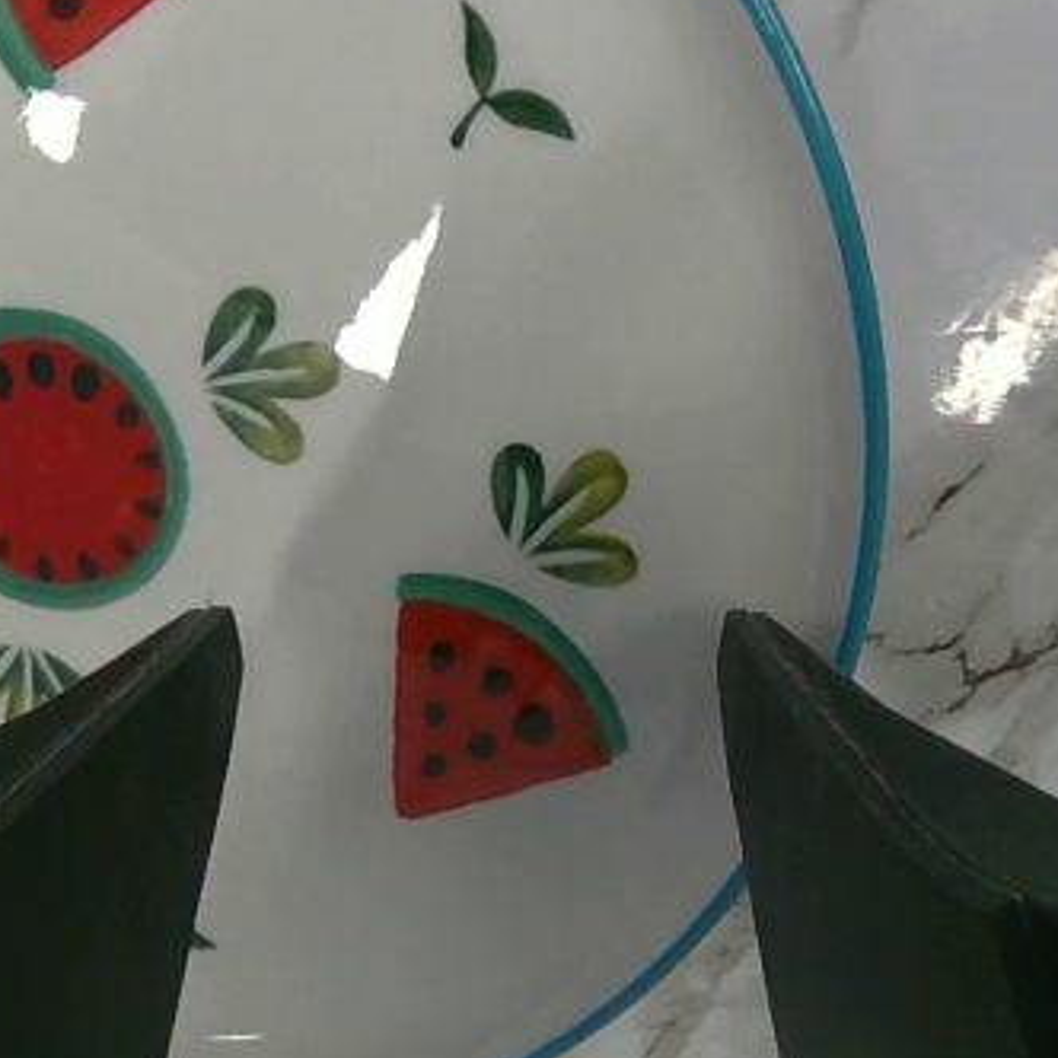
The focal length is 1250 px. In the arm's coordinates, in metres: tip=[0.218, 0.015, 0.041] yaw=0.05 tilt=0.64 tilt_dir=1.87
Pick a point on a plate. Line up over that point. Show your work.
Plate: at (116, 164)
Where the gripper would land: (508, 590)
Error right in the picture ≈ -0.047 m
Error up in the picture ≈ 0.055 m
Picture right, in the arm's axes = (cos(yaw), sin(yaw)) = (cos(0.05), sin(0.05)) = (0.999, 0.050)
Picture up, in the arm's axes = (-sin(yaw), cos(yaw)) = (-0.050, 0.999)
Move = error right * picture right + error up * picture up = -0.047 * (0.999, 0.050) + 0.055 * (-0.050, 0.999) = (-0.050, 0.053) m
Goal = tip + move = (0.218, 0.015) + (-0.050, 0.053) = (0.168, 0.068) m
Distance to move = sqrt((-0.050)^2 + 0.053^2) = 0.073 m
Lined up before the move (within 0.02 m)? 0.073 >= 0.02, so no
